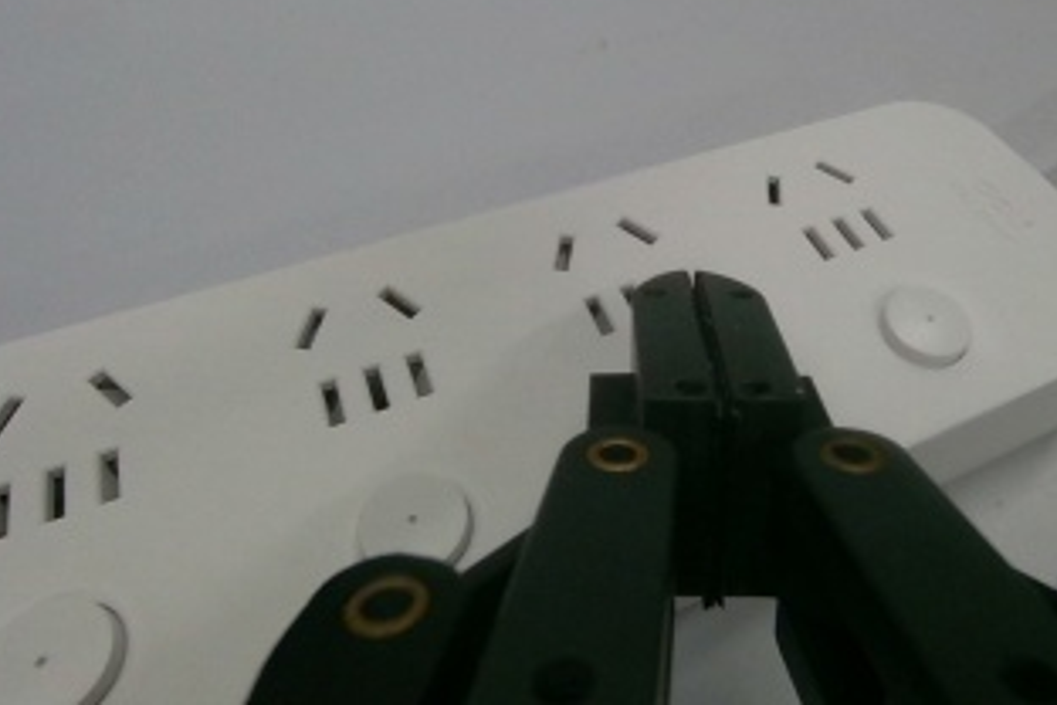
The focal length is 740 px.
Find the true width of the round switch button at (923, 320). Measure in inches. Probably around 0.6 in.
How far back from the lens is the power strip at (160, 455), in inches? Depth: 3.9 in.
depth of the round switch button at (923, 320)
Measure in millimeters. The camera is 120 mm from the round switch button at (923, 320).
